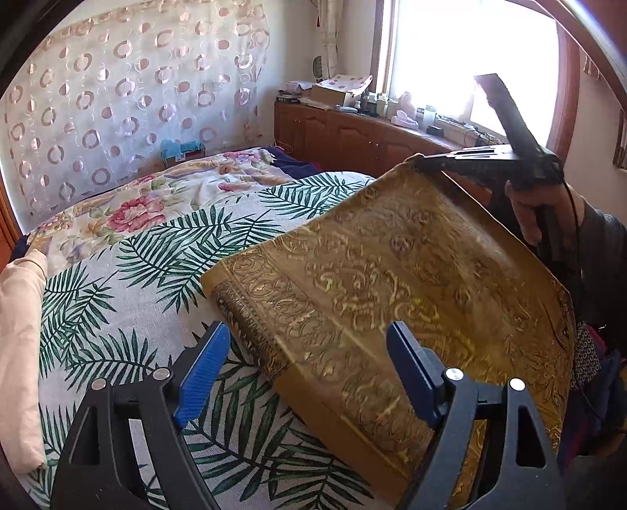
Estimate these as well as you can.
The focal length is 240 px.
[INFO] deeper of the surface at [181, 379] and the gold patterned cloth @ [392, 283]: The gold patterned cloth @ [392, 283]
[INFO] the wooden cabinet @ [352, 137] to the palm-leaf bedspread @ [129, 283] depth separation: 46.4 inches
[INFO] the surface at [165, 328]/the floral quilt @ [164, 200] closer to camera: The surface at [165, 328]
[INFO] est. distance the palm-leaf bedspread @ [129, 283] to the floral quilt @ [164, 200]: 29.6 inches
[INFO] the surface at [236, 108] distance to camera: 60.9 inches
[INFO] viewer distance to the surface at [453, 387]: 2.4 inches
